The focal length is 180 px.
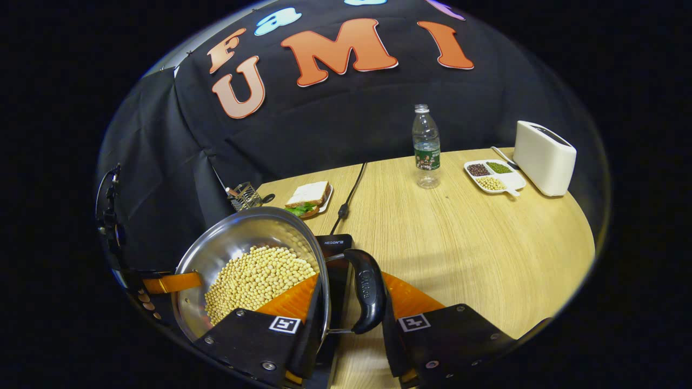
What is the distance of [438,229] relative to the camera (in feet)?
0.96

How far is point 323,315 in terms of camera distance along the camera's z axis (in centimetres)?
8.6

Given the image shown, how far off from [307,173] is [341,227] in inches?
17.12

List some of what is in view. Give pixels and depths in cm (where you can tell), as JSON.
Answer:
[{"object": "worktop", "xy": [459, 227], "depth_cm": 27.8}, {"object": "power cord", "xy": [348, 197]}]

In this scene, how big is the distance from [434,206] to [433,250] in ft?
0.41

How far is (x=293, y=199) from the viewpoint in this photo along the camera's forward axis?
1.422 ft

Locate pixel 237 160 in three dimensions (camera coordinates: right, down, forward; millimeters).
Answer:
(-524, -207, 683)

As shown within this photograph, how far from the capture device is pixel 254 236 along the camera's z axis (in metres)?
0.22

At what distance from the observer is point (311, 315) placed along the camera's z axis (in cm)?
7.4

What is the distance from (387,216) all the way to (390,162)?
0.904ft

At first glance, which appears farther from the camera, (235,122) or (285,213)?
(235,122)

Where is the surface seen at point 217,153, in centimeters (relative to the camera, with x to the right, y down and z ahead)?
(-61.9, -24.3, 62.6)

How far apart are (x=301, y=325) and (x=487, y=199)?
1.394ft

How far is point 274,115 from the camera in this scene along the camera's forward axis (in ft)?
1.81

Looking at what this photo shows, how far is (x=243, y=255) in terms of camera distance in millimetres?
223

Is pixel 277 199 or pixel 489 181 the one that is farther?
pixel 277 199

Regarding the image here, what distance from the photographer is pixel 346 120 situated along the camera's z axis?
0.56m

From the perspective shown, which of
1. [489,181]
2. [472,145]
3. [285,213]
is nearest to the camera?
[285,213]
